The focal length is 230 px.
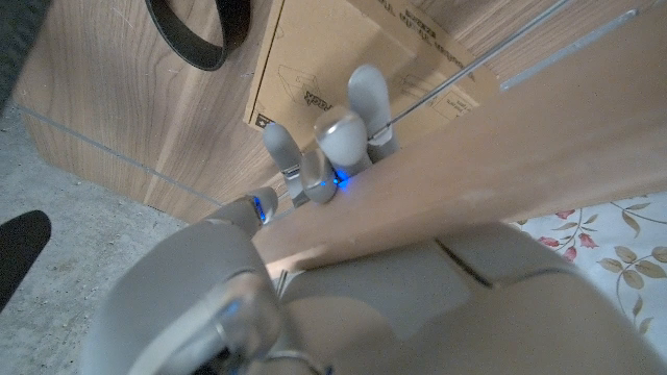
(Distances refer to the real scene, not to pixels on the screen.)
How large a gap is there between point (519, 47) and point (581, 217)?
30.2 cm

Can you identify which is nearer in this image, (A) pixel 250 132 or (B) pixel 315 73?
(B) pixel 315 73

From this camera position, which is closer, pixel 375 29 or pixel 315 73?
pixel 375 29

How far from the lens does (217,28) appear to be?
0.237 m

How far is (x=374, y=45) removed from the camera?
0.160 m

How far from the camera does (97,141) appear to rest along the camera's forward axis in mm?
442

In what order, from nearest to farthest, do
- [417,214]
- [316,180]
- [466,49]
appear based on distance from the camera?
[417,214]
[316,180]
[466,49]

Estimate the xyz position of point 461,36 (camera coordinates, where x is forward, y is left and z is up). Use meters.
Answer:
(0.206, -0.118, 0.128)

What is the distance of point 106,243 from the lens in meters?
0.585

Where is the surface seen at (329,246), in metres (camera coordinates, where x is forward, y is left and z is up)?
(0.089, -0.001, -0.019)

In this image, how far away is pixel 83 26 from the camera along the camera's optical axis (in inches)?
10.24

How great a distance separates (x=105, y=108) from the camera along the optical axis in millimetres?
364

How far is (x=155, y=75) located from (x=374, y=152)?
1.050 feet

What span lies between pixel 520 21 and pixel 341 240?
9.31 inches

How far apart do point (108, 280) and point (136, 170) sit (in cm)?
27.6

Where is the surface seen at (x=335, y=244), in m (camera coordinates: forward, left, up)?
(0.087, -0.003, -0.018)

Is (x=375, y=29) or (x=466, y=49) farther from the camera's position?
(x=466, y=49)

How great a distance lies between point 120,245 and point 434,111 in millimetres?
770

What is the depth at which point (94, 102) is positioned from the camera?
357mm

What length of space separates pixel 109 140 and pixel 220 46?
13.62 inches

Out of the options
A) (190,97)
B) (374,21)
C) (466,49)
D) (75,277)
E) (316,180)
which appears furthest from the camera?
(75,277)

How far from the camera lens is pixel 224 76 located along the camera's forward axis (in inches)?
11.00

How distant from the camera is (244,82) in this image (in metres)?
0.282
